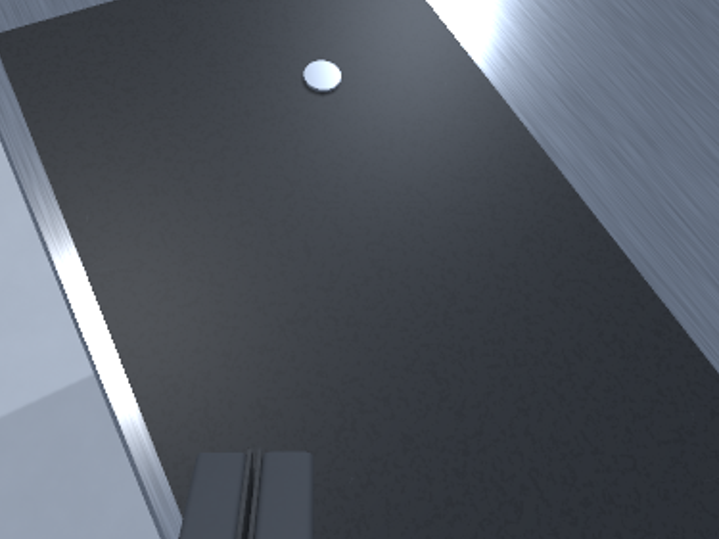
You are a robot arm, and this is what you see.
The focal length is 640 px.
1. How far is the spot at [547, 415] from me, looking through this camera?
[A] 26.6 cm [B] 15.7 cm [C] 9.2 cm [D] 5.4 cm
A
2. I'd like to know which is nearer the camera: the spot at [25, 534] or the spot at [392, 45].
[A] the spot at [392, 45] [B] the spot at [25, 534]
A
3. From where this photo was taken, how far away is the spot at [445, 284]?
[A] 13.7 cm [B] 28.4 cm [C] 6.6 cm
B
